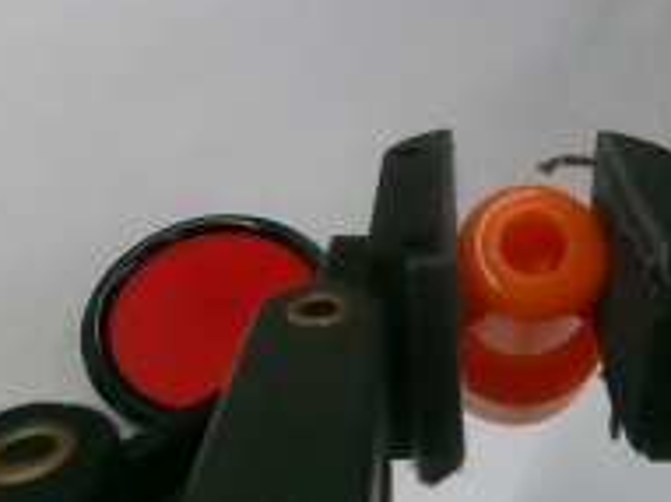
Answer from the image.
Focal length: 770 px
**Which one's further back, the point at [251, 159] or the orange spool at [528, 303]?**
point at [251, 159]

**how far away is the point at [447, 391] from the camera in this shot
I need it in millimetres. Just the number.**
84

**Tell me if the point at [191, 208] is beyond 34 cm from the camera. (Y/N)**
N

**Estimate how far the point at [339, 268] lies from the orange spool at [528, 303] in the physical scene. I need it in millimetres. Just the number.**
25

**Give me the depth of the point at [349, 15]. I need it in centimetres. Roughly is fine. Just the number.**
31

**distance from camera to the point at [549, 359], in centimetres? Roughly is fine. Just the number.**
11

